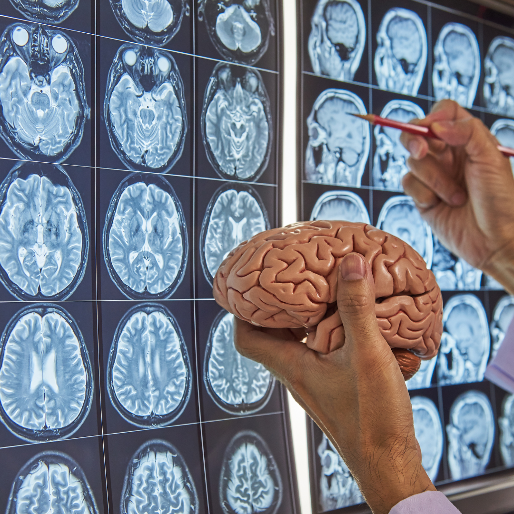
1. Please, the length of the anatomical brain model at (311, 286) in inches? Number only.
5.9
